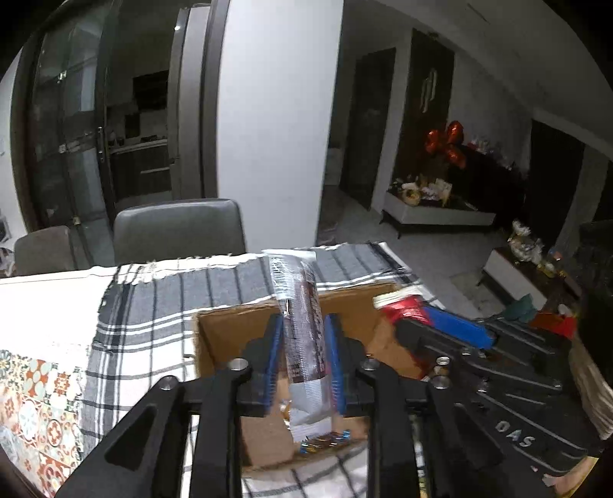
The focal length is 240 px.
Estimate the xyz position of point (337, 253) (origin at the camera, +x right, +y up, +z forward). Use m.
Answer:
(0.086, 0.019, 0.592)

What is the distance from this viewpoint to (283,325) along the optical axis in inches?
4.45

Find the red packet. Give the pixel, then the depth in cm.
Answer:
(402, 307), 13.5 cm

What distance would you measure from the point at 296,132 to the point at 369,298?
1.107m

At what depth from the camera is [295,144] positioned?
1.145m

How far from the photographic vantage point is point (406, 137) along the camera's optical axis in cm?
202.1

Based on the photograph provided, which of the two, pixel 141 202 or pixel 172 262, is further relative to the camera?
pixel 141 202

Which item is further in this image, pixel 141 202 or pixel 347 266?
pixel 141 202

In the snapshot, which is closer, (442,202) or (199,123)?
(199,123)

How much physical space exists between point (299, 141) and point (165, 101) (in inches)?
104.36

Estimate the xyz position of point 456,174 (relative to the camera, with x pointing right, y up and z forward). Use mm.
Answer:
(1811, 1029, 2239)

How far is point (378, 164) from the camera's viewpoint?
8.161 feet

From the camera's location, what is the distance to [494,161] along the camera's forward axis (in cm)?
226.0

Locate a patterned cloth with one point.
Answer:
(35, 398)

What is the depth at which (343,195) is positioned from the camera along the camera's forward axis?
10.468 feet

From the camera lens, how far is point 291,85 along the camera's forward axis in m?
0.940

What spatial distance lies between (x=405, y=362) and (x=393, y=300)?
17.6cm

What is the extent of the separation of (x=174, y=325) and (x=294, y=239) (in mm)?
1182

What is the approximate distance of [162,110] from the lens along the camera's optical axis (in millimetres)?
2316

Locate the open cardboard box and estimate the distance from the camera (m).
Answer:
(226,326), 0.216 m
